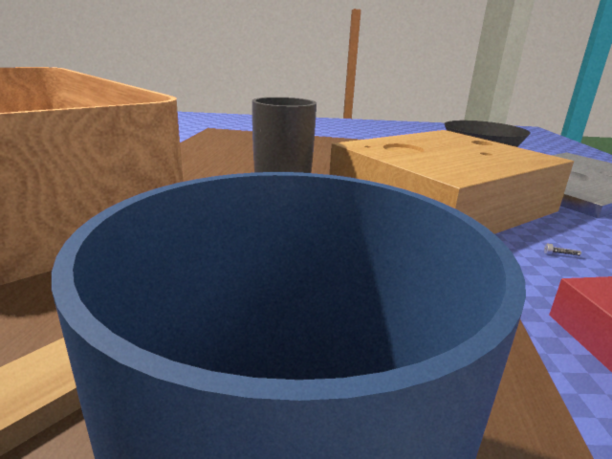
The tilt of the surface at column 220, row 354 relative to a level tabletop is 89 deg.
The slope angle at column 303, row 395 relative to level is 2 deg.
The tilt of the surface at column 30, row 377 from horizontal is 0 deg.
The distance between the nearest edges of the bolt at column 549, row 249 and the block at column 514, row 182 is 1.4 inches.
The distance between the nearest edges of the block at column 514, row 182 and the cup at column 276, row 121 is 0.7 inches.
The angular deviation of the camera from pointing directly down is 65 deg.
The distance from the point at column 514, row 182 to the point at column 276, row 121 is 7.2 inches.
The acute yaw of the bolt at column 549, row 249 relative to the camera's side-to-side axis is 14 deg.
